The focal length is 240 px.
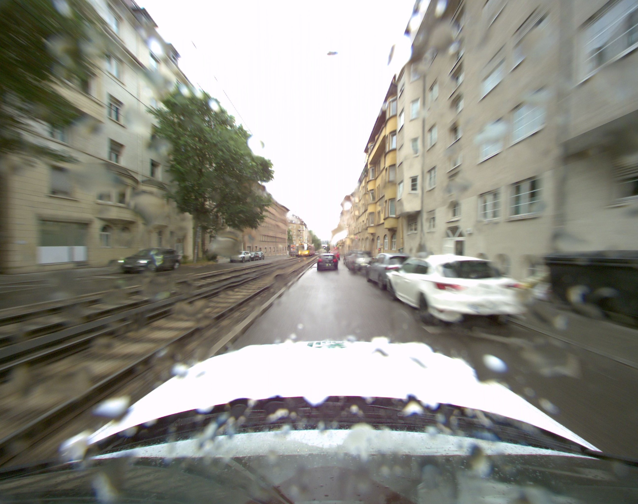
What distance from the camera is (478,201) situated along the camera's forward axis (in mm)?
10616

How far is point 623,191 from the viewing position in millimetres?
5620

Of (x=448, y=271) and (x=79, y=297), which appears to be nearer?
(x=448, y=271)

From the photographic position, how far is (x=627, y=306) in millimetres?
4441

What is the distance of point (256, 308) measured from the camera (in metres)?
6.28

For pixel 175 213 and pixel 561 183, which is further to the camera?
pixel 175 213

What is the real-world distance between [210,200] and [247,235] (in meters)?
31.5

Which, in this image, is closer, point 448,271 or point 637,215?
point 448,271

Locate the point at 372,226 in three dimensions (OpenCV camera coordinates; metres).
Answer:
(6.84, -3.37, 33.18)

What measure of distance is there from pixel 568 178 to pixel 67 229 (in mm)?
26506

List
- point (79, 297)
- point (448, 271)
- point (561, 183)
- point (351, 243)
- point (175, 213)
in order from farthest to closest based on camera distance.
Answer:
point (351, 243)
point (175, 213)
point (79, 297)
point (561, 183)
point (448, 271)

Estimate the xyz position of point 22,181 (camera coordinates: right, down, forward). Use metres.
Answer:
(-15.99, -3.62, 12.68)

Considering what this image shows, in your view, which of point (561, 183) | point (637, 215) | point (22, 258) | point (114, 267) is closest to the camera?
point (637, 215)

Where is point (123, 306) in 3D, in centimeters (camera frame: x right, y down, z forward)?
(-537, 149, 642)

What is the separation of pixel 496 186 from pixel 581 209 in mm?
3481

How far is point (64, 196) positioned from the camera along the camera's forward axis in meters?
15.0

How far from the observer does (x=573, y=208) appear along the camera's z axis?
6492mm

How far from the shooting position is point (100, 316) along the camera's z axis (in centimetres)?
565

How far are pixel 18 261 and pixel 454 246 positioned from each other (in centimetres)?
2389

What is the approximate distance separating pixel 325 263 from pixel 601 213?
1477 centimetres

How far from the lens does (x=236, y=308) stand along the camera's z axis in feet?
21.0

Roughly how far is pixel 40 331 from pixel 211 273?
1146 centimetres

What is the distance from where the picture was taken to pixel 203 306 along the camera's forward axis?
704 cm
